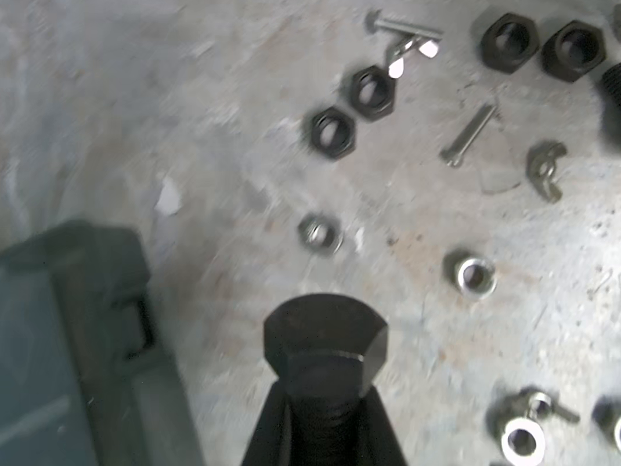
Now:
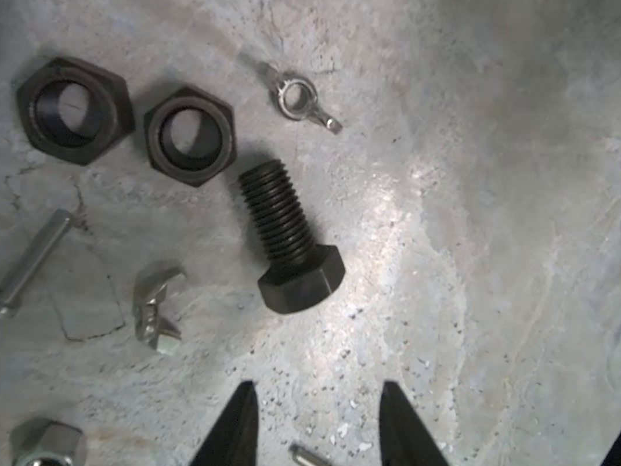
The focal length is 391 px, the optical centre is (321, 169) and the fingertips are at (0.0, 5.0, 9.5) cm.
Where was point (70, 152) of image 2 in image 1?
[505, 64]
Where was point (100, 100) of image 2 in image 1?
[525, 32]
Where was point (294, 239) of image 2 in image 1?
out of view
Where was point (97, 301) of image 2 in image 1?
[503, 166]
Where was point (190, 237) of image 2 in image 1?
[564, 123]
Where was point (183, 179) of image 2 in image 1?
[566, 77]
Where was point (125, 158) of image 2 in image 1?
[524, 75]
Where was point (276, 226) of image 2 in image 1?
out of view
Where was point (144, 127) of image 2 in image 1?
[549, 46]
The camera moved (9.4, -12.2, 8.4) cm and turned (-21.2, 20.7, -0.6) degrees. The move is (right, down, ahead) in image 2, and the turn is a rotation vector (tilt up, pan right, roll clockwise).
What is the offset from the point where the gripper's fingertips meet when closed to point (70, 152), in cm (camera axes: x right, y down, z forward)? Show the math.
In image 1: (505, 64)
Lens distortion: small
Without the rotation = (505, 64) rotated by (21.2, -20.7, 0.6) degrees = (370, -94)
Disparity in x = 370 − 70 = 300 px
Pixels from centre = 370 − 321 = 49 px
Depth = (focal length × move right − pixels from centre × move ahead) / disparity = (391 × 9.4 − 49 × 8.4) / 300 = (3675.4 − 411.6) / 300 = 3263.8 / 300 = 10.9 cm
Right of the camera = (x − centre x) × depth / focal length = (70 − 321) × 10.9 / 391 = -7.0 cm
Down from the camera = (y − centre y) × depth / focal length = (152 − 169) × 10.9 / 391 = -0.5 cm
From the fingertips = (right, down, depth) − fingertips = (-7.0, -0.5, 10.9) − (0.0, 5.0, 9.5) = (-7.0, -5.5, 1.4) cm
Between the fingers? no
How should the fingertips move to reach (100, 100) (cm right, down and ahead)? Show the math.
In image 1: (525, 32)
Lens distortion: small
Without the rotation = (525, 32) rotated by (21.2, -20.7, 0.6) degrees = (393, -131)
Disparity in x = 393 − 100 = 293 px
Pixels from centre = 393 − 321 = 72 px
Depth = (focal length × move right − pixels from centre × move ahead) / disparity = (391 × 9.4 − 72 × 8.4) / 293 = (3675.4 − 604.8) / 293 = 3070.6 / 293 = 10.5 cm
Right of the camera ≈ -6.0 cm
Down from the camera ≈ -1.7 cm
From the fingertips = (right, down, depth) − fingertips = (-6.0, -1.7, 10.5) − (0.0, 5.0, 9.5) = (-6.0, -6.7, 1.0) cm
Between the fingers? no
